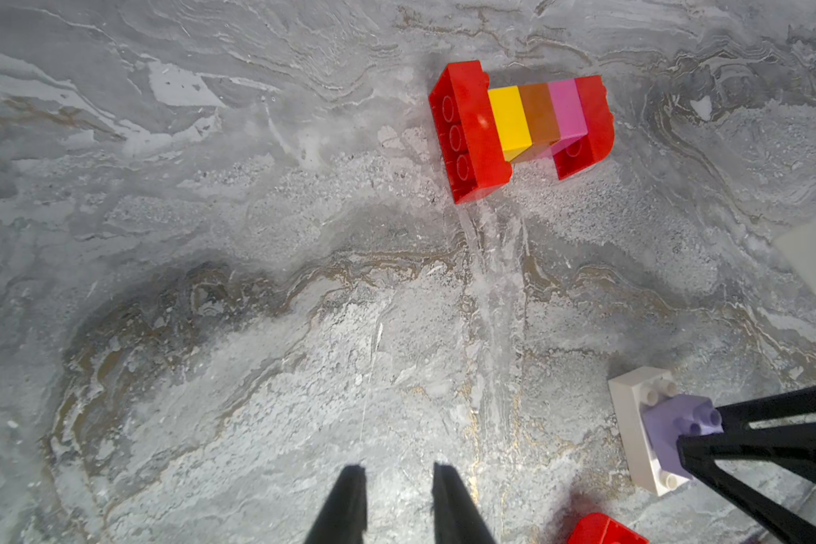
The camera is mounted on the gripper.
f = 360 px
gripper lateral delta to the lilac brick at (677, 430):
16 centimetres to the right.
the lilac brick at (677, 430) distance to camera:
20 centimetres.
